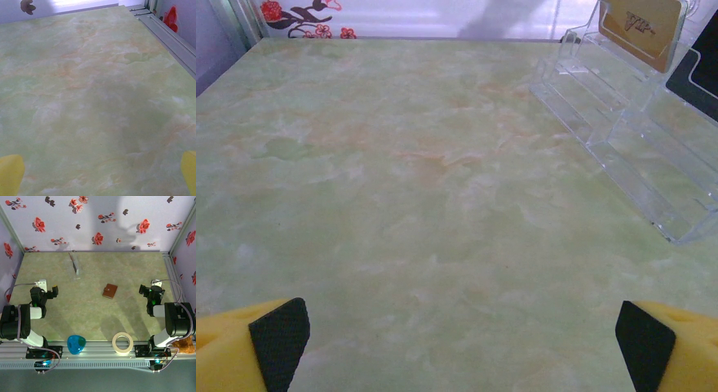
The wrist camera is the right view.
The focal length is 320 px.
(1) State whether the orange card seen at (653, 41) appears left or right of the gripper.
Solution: Right
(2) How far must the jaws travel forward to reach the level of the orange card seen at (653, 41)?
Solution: Around 8.1 inches
